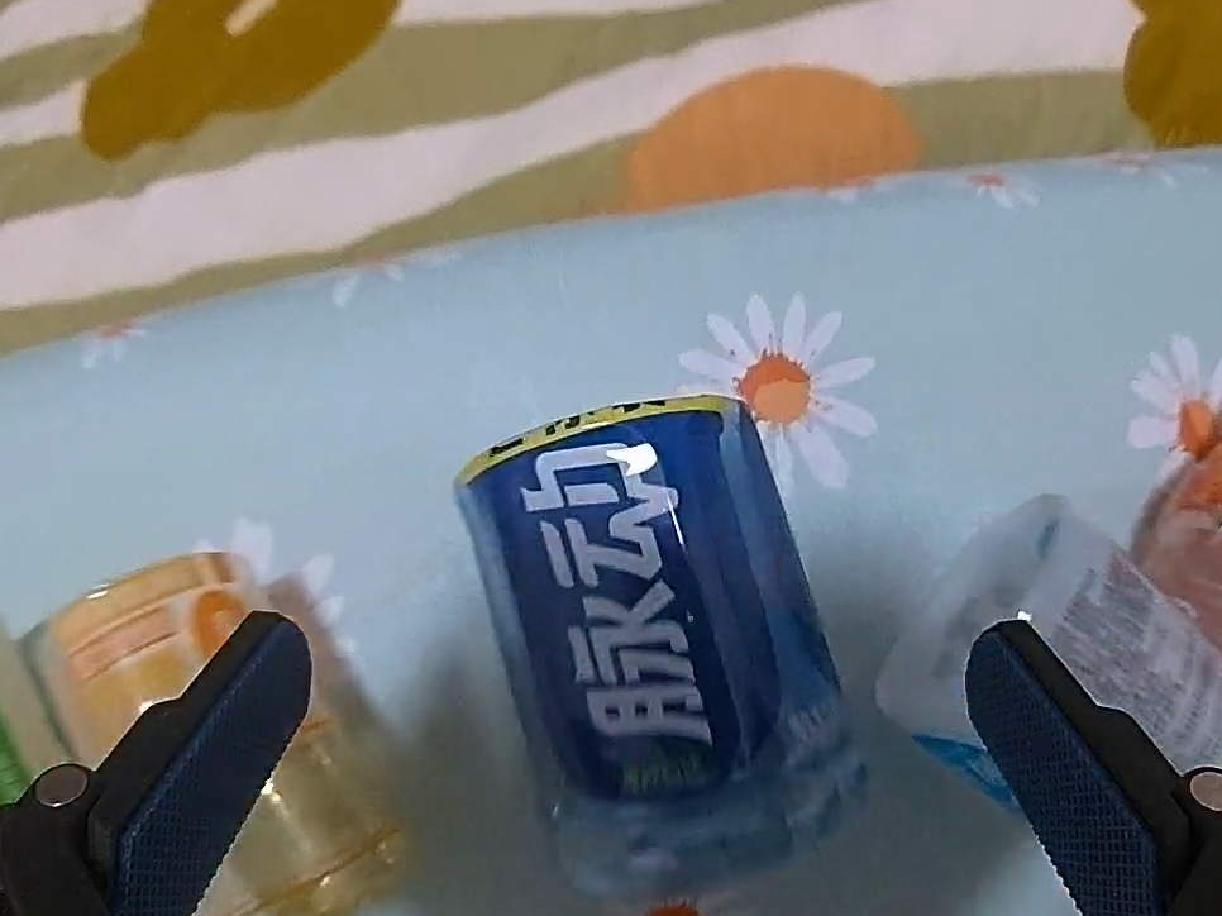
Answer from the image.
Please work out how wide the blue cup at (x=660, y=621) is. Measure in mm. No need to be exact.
Something like 58 mm.
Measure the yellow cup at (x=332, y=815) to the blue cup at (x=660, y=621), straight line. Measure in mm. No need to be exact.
Estimated: 78 mm.
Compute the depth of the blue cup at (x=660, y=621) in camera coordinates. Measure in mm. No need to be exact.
124 mm, roughly.
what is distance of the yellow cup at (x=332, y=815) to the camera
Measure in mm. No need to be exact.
The camera is 128 mm from the yellow cup at (x=332, y=815).
